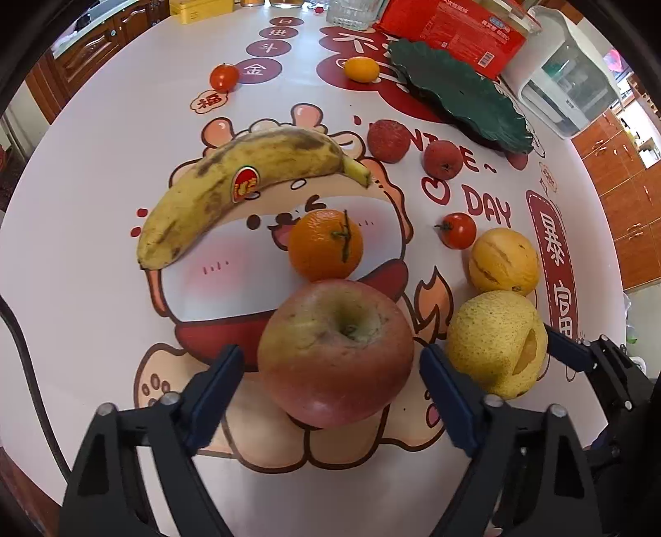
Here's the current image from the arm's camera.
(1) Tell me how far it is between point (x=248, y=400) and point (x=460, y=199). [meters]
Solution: 0.218 meters
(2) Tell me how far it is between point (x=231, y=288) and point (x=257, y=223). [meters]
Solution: 0.042 meters
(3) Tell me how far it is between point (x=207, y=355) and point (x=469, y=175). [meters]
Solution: 0.261 meters
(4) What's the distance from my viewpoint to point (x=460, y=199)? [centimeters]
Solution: 19.1 centimeters
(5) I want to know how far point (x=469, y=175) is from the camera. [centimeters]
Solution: 20.4 centimeters
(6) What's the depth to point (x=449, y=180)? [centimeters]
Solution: 19.4 centimeters
